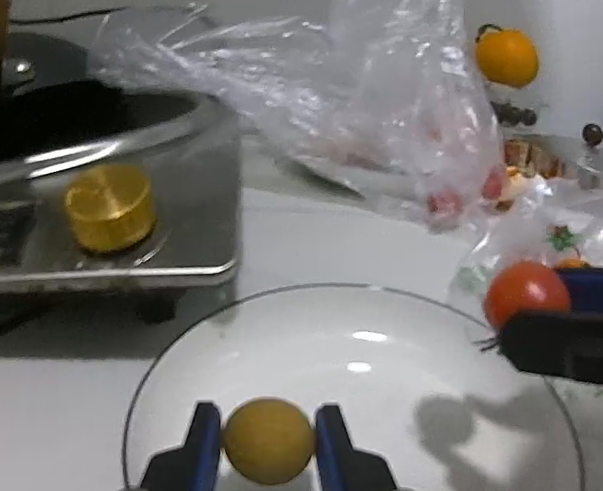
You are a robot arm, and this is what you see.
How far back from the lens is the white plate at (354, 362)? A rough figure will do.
210mm or so.
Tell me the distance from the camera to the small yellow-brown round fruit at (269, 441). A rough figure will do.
Estimated at 106mm.
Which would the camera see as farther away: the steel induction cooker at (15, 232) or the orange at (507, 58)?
It's the orange.
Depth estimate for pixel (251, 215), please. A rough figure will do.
It's roughly 377mm from the lens.
